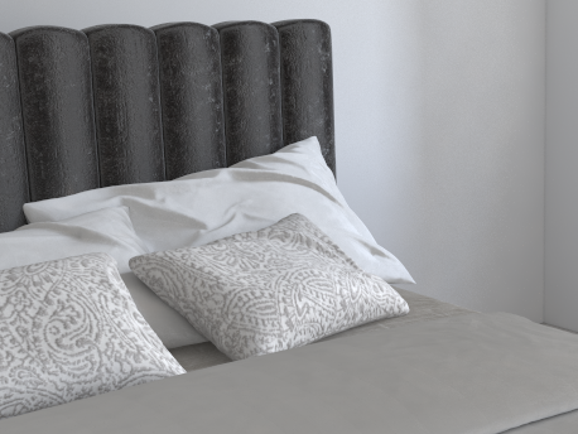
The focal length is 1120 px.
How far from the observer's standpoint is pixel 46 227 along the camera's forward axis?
2.45 metres

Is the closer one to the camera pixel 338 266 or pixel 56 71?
pixel 338 266

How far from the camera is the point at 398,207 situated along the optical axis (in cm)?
378

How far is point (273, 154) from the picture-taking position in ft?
9.16

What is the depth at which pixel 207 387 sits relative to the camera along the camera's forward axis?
176 cm

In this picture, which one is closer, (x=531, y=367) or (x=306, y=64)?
(x=531, y=367)

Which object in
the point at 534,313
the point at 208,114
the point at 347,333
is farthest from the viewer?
the point at 534,313

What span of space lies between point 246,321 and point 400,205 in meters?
1.74

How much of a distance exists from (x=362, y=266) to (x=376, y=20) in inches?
48.0

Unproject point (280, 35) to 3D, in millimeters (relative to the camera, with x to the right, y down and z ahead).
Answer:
(-19, -460, 2894)

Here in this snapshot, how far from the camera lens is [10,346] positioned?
1.91 metres

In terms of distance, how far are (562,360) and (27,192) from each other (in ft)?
4.28

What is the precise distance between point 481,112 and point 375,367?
2247mm

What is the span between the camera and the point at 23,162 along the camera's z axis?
2.58m

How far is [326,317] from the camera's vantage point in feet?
7.34

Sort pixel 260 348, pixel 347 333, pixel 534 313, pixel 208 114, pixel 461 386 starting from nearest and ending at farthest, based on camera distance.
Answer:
pixel 461 386 < pixel 260 348 < pixel 347 333 < pixel 208 114 < pixel 534 313

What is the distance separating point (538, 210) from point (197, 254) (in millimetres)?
2183

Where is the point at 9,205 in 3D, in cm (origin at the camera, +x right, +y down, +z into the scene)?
(-62, -2, 257)

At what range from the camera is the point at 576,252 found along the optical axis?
4027mm

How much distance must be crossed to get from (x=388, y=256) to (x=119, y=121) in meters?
0.72

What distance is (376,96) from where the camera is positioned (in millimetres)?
3671

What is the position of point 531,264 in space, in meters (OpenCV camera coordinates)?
(0.91, 0.18, 4.15)

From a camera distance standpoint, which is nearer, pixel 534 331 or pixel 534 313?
pixel 534 331
